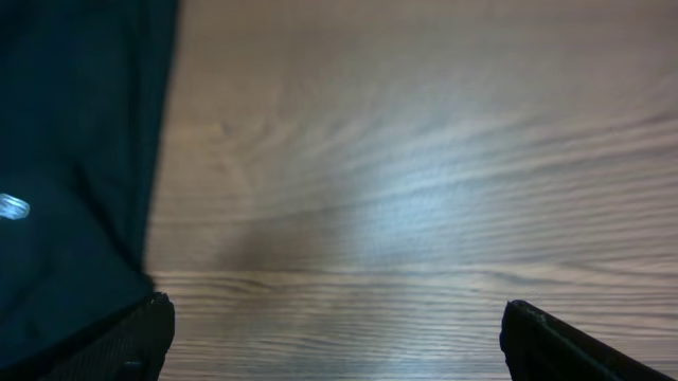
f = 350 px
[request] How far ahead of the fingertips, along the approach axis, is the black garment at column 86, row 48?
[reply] 24.1 cm.
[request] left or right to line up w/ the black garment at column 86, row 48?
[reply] That's left.
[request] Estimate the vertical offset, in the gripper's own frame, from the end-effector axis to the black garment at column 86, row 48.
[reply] It's 5.5 cm up in the gripper's frame.
